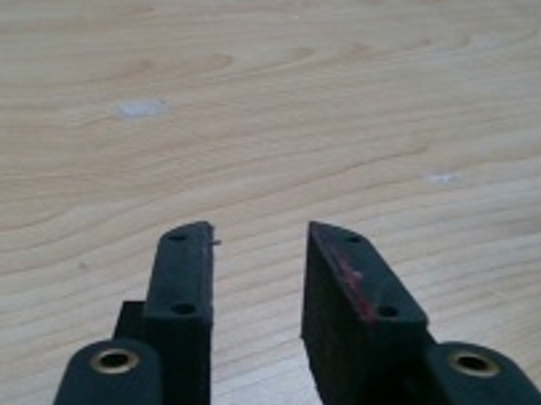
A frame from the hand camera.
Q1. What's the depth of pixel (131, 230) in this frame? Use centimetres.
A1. ~18.1 cm

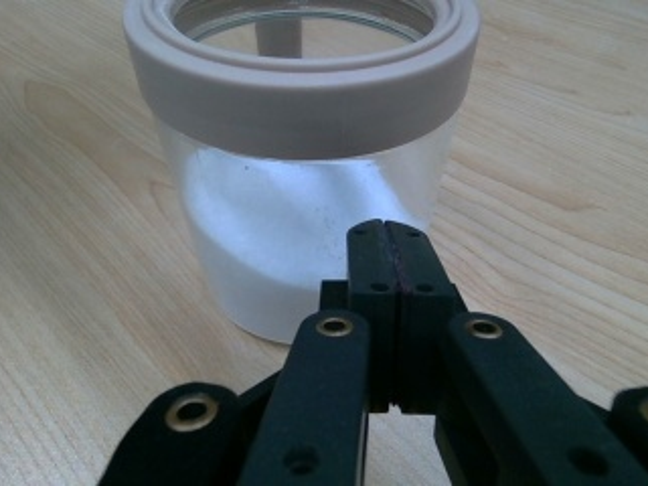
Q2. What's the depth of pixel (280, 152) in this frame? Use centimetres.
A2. ~8.4 cm

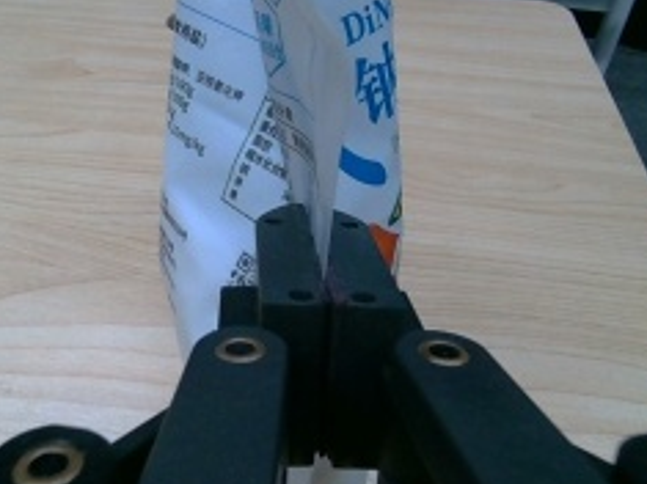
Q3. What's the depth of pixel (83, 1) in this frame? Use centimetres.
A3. ~41.8 cm

